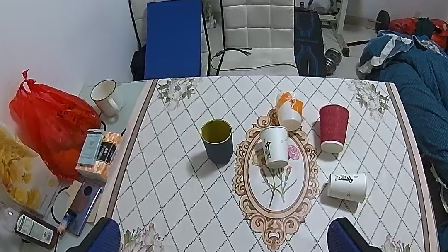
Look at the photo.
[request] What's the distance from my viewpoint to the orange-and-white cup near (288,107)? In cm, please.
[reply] 65.9 cm
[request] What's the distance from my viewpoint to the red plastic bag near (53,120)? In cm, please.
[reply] 60.8 cm
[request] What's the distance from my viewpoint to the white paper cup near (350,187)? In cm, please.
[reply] 52.7 cm
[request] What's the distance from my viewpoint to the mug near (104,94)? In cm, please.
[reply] 76.6 cm
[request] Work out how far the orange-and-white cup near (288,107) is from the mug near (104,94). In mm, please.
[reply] 578 mm
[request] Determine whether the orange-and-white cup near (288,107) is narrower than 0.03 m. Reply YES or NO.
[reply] NO
